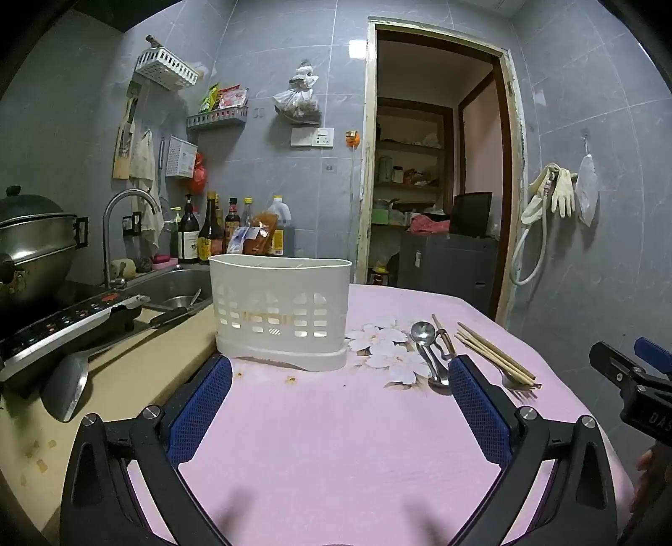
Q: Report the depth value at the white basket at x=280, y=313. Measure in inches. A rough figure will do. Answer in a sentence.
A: Measured from the camera, the white basket at x=280, y=313 is 11 inches away.
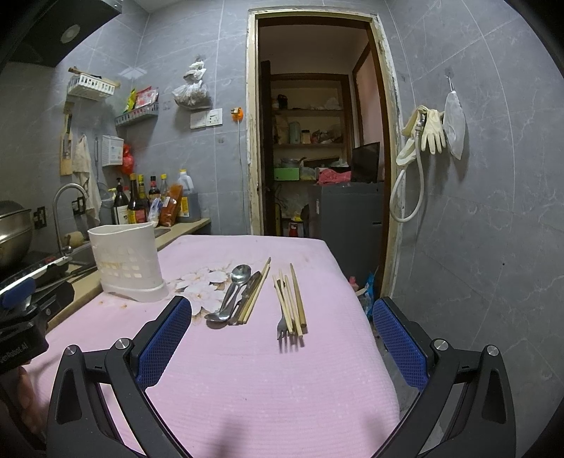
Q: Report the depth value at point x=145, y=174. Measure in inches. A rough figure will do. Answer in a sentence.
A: Measured from the camera, point x=145, y=174 is 39 inches away.
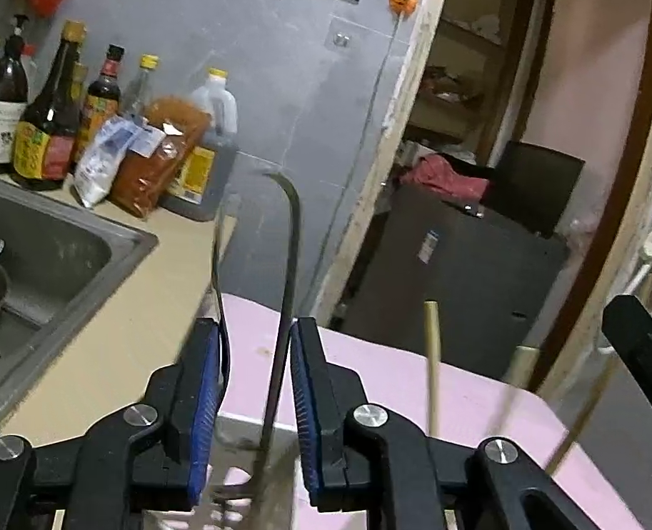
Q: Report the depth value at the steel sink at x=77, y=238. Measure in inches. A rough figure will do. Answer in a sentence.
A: Measured from the camera, the steel sink at x=77, y=238 is 21 inches away.
